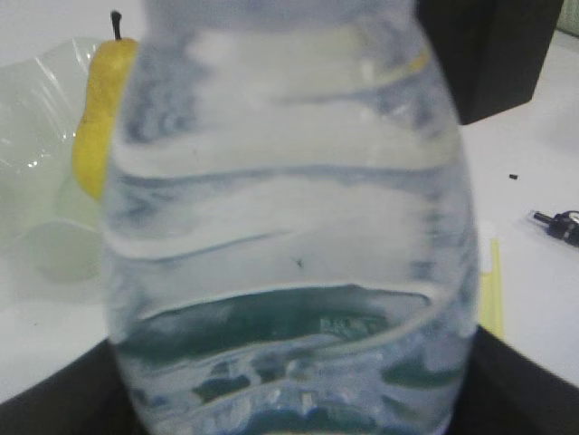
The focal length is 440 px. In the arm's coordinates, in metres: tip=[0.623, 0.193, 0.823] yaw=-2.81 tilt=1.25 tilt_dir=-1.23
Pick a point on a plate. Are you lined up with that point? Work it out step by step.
Plate: pixel (51, 294)
Spot straight below the gripper: (298, 426)
Gap right in the image ≈ -0.116 m
Gap up in the image ≈ 0.062 m
Image right, in the arm's axes = (cos(yaw), sin(yaw)) = (cos(-2.81), sin(-2.81)) = (-0.946, -0.326)
Image up, in the arm's axes = (-sin(yaw), cos(yaw)) = (0.326, -0.946)
Move = gap right × image right + gap up × image up = -0.116 × (-0.946, -0.326) + 0.062 × (0.326, -0.946) = (0.130, -0.021) m
New position = tip + move = (0.623, 0.193) + (0.130, -0.021) = (0.753, 0.172) m
Length of the move = √(0.130² + (-0.021)²) = 0.132 m
Lined up (within 0.02 m)? 0.132 ≥ 0.02, so no
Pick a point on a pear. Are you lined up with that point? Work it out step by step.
Pear: pixel (111, 63)
Spot straight below the gripper: (298, 426)
Gap right in the image ≈ -0.089 m
Gap up in the image ≈ 0.134 m
Image right, in the arm's axes = (cos(yaw), sin(yaw)) = (cos(-2.81), sin(-2.81)) = (-0.946, -0.326)
Image up, in the arm's axes = (-sin(yaw), cos(yaw)) = (0.326, -0.946)
Move = gap right × image right + gap up × image up = -0.089 × (-0.946, -0.326) + 0.134 × (0.326, -0.946) = (0.128, -0.098) m
New position = tip + move = (0.623, 0.193) + (0.128, -0.098) = (0.751, 0.095) m
Length of the move = √(0.128² + (-0.098)²) = 0.161 m
Lined up (within 0.02 m)? 0.161 ≥ 0.02, so no
